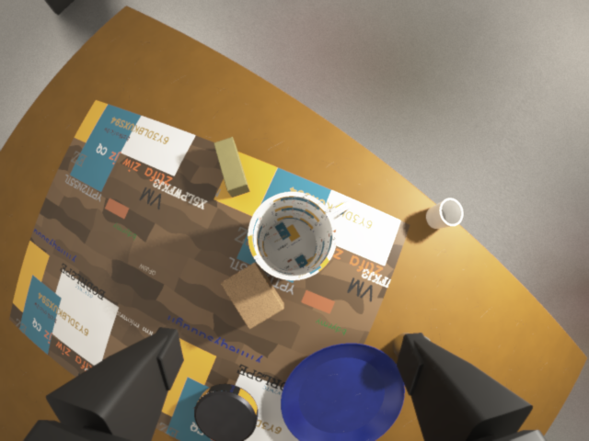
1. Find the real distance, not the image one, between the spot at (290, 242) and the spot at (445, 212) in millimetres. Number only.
234
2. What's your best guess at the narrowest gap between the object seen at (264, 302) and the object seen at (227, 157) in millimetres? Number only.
96
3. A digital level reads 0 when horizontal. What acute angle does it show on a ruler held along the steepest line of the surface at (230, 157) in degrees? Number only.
0
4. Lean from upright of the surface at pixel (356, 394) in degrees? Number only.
90
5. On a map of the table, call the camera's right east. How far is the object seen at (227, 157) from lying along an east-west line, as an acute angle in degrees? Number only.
71
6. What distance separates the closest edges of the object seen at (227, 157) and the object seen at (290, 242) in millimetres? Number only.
49
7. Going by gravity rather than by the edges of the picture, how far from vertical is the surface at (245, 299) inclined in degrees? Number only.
90
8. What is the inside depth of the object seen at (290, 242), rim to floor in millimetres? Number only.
111
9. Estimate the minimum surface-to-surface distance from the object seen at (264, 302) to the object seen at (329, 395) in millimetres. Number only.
74
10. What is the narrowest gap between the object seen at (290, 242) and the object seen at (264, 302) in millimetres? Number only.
6
